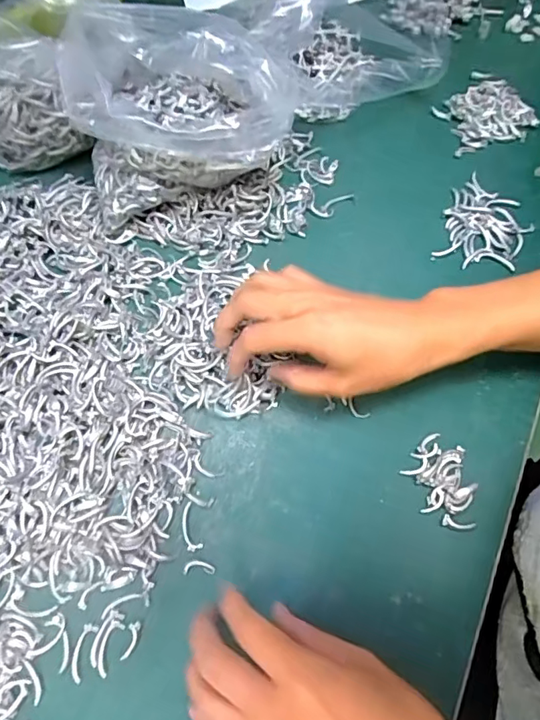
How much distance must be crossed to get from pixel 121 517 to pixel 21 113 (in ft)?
1.12

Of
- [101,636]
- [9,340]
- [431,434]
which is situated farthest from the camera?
[9,340]

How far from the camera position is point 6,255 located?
0.42m

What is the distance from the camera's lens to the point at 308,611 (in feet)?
1.03

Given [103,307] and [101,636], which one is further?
[103,307]

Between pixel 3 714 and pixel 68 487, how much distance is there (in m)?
0.12

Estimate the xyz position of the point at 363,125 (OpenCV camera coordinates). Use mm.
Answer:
(85, -213, 485)

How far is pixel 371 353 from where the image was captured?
0.30 m

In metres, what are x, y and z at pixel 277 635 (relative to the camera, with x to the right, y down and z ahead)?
(0.003, 0.130, 0.249)

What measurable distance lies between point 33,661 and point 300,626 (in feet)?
0.51

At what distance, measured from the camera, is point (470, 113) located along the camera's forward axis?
487mm

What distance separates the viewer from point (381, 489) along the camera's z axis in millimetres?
344

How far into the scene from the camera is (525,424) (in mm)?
361

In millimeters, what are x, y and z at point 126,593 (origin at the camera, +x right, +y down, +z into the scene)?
(-86, 140, 316)

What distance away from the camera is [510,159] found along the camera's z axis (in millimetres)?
476

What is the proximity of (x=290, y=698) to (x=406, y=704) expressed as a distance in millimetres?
53

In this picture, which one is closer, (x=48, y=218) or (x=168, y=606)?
(x=168, y=606)

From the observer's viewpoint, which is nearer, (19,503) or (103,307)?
(19,503)

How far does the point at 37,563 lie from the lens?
0.32 m

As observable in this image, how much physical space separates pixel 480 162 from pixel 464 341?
0.24 metres

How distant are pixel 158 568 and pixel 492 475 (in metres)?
0.22

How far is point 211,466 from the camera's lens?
1.158 ft

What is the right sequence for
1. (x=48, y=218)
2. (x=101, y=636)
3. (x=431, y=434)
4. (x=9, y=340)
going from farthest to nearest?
(x=48, y=218) → (x=9, y=340) → (x=431, y=434) → (x=101, y=636)
